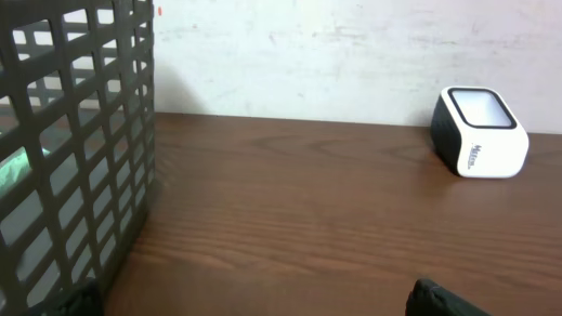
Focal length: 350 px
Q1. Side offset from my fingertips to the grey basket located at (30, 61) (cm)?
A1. Left by 9.3 centimeters.

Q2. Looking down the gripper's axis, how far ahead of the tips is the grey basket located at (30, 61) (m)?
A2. 0.081 meters.

